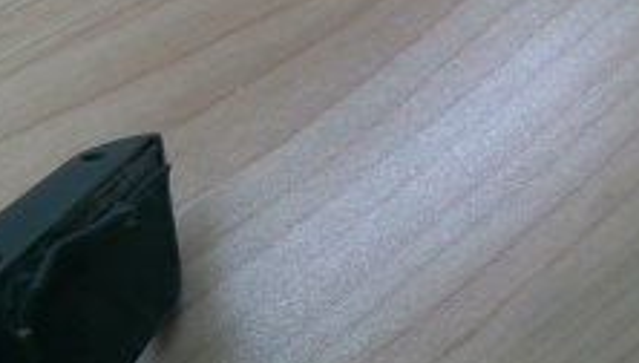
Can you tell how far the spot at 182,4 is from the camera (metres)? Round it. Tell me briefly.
Measured from the camera, the spot at 182,4 is 0.13 metres away.
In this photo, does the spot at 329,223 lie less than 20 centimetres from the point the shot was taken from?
Yes
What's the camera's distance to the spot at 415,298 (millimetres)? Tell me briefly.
In camera coordinates, the spot at 415,298 has a depth of 104 millimetres.
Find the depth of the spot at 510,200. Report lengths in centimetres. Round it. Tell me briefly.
The spot at 510,200 lies at roughly 11 centimetres from the camera.
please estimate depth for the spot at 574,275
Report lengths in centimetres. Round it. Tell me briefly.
The depth of the spot at 574,275 is 10 centimetres.
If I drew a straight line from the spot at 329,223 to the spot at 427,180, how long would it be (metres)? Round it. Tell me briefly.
A string stretched from the spot at 329,223 to the spot at 427,180 would measure 0.02 metres.
